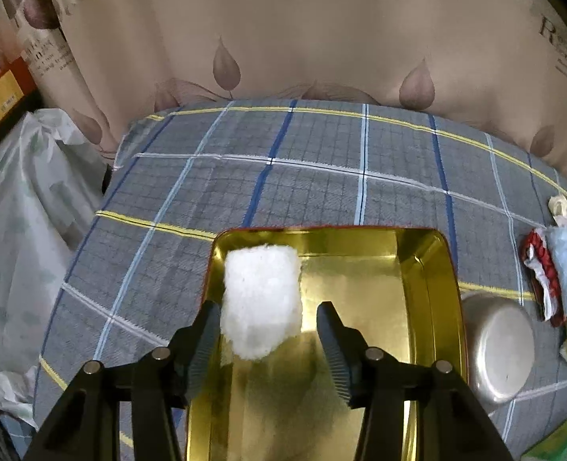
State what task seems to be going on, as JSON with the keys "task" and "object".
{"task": "picking up or placing an item in a tray", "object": "crumpled white item"}
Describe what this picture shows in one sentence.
A black two-fingered gripper is held over a shiny gold tray with a crumpled white item in it, on a grey checked cloth with blue, white and yellow lines.
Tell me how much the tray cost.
Can't tell from the photo.
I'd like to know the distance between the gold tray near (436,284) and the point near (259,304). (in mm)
132 mm
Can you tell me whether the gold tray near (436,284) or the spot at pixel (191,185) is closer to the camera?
the gold tray near (436,284)
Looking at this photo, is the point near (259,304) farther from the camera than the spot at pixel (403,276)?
no
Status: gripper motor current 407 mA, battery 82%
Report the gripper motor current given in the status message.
407 mA
